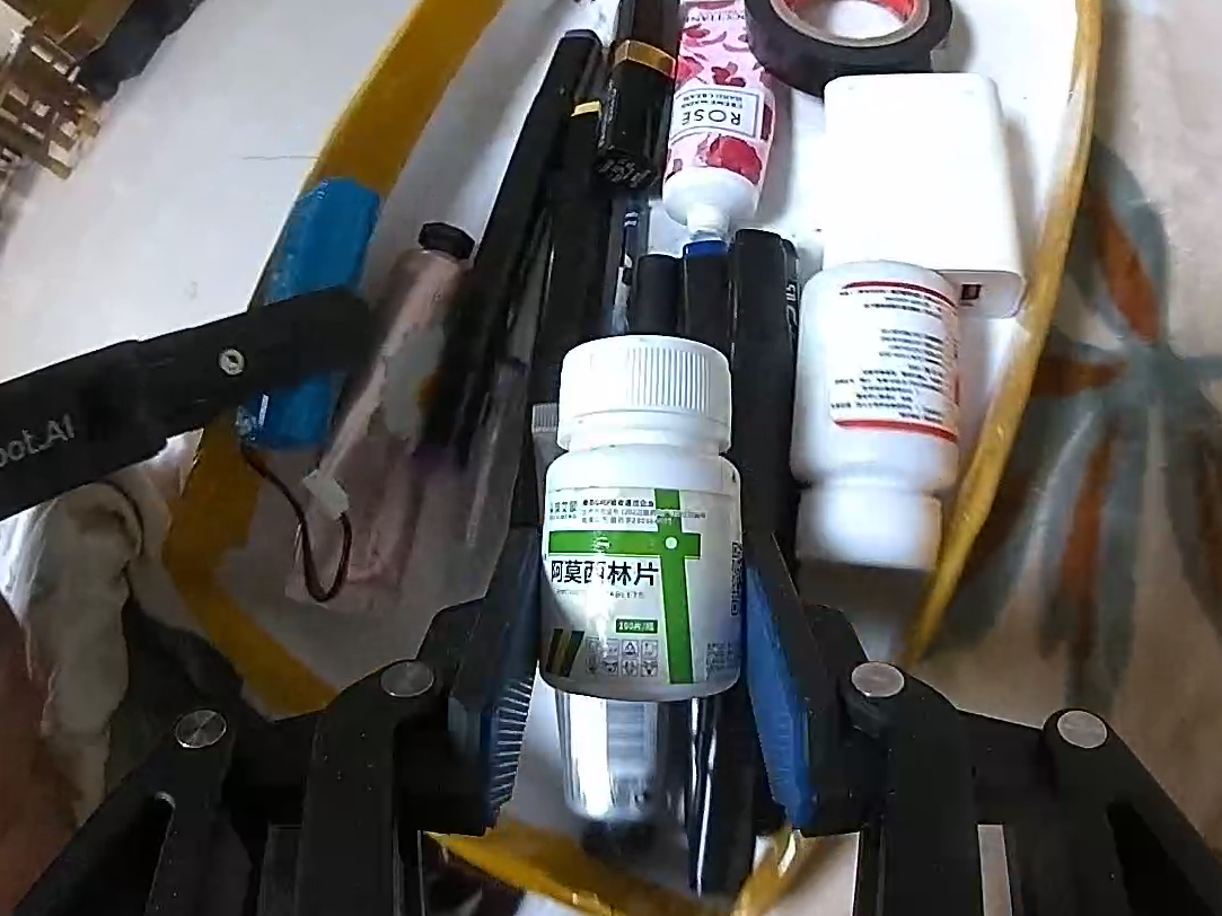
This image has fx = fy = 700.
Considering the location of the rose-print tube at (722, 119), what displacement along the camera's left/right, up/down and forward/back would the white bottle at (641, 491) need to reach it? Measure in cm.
Right: 2.2 centimetres; up: 8.8 centimetres; forward: 7.0 centimetres.
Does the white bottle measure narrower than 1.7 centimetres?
No.
